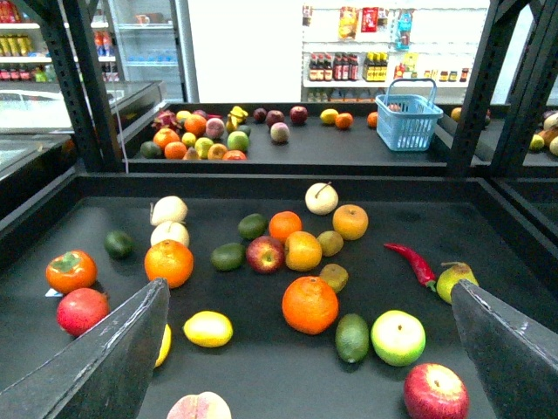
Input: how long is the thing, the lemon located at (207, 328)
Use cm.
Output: 8.4 cm
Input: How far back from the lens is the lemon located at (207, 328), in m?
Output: 0.574 m
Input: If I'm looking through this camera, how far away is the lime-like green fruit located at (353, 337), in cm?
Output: 54.9 cm
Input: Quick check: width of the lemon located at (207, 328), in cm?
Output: 5.9 cm
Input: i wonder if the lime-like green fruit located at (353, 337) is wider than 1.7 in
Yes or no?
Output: yes
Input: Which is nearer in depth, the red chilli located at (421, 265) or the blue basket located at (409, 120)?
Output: the red chilli
